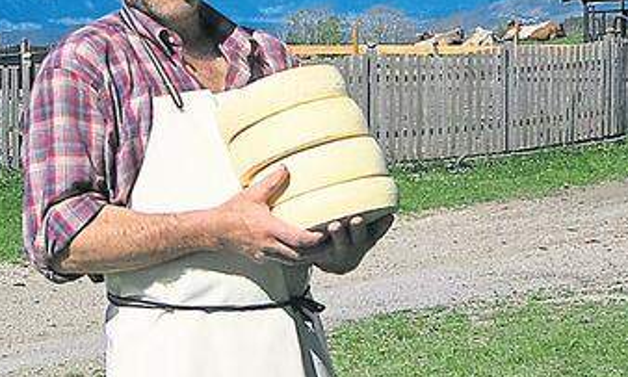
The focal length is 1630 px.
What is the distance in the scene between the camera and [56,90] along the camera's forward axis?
9.90ft

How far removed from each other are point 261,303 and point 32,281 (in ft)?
33.6

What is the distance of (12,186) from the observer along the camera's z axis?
17.8 metres

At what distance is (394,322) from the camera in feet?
35.8

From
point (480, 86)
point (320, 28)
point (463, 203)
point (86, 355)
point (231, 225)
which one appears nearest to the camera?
point (231, 225)

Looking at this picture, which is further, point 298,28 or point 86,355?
point 298,28

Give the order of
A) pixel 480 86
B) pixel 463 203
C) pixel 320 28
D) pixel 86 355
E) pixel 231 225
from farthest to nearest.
pixel 320 28, pixel 480 86, pixel 463 203, pixel 86 355, pixel 231 225

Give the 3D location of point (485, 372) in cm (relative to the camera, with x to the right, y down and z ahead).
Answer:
(96, 103, 924)

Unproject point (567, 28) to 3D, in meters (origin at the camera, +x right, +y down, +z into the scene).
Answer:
(9.05, -5.72, 59.02)

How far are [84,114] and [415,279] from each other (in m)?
9.89

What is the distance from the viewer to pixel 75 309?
39.2ft

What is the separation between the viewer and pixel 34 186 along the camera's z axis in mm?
3012

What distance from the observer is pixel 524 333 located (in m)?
10.3

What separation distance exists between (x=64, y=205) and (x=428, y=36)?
148 ft

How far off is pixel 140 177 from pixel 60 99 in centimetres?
21

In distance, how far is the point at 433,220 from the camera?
16126mm

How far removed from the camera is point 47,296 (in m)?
12.5

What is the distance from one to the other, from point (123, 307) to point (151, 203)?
222 millimetres

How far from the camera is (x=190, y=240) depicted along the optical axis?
294cm

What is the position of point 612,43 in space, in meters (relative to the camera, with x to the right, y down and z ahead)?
(4.11, -2.00, 22.81)

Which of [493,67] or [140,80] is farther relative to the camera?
[493,67]

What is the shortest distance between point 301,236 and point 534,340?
24.1 ft

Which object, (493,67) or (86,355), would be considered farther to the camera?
(493,67)
